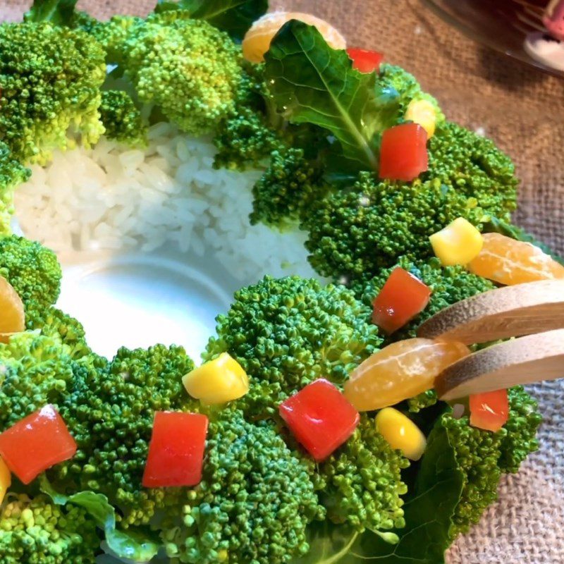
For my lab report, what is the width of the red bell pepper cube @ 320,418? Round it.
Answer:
Close to 1 cm.
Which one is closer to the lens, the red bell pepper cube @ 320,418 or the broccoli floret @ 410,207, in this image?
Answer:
Should be the red bell pepper cube.
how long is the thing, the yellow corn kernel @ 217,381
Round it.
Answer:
1 cm or so.
